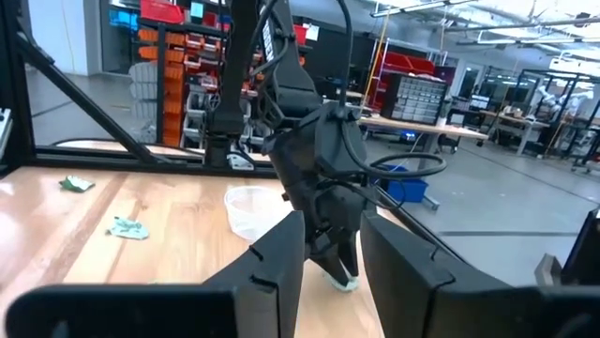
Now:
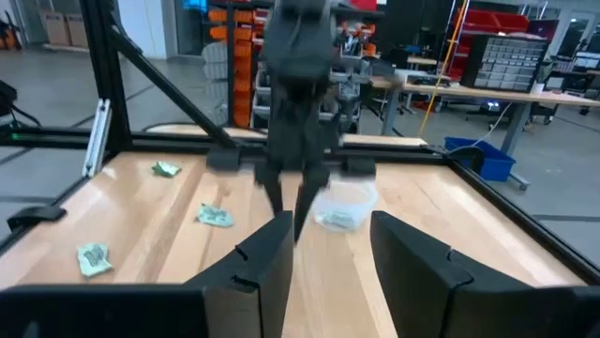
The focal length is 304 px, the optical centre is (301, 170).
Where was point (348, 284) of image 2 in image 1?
hidden
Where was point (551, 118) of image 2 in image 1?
[456, 149]
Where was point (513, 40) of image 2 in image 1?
[420, 80]
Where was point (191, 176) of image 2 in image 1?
[106, 191]
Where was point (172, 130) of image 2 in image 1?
[86, 146]
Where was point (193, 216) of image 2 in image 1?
[104, 229]
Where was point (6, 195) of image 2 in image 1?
out of view
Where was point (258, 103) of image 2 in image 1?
[188, 126]
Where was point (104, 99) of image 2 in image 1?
[3, 109]
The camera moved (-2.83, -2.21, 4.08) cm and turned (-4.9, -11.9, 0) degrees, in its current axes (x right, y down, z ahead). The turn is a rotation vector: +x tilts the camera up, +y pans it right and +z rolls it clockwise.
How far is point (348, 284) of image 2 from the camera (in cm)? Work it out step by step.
Match in image 1: hidden, so can't triangulate
Estimated depth ≈ 35.5 cm
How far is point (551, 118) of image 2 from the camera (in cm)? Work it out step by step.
Match in image 1: (456, 149)
Lens distortion: small
With the camera's turn undone = (456, 149) rotated by (4.9, 11.9, 0) degrees = (549, 118)
Disparity in x = 549 - 551 = -2 px, too small to triangulate
Estimated depth ≈ 466.4 cm
